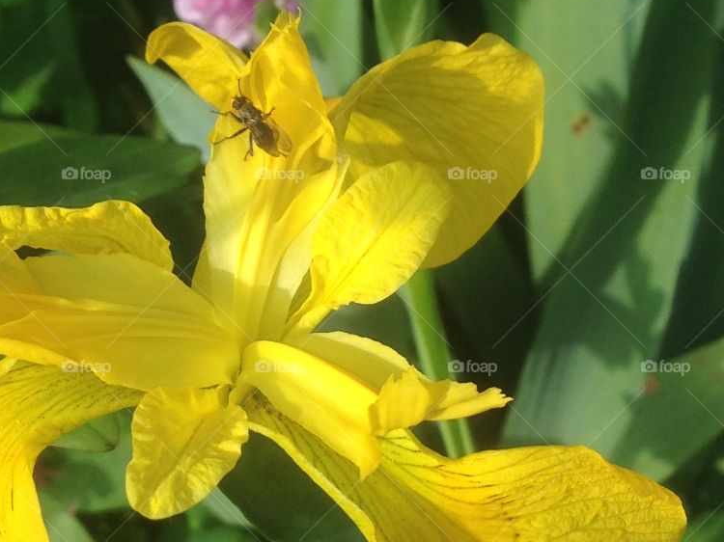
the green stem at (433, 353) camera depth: 0.21m
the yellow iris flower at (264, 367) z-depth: 0.18m
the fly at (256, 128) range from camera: 0.18m
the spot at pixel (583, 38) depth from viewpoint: 0.22m
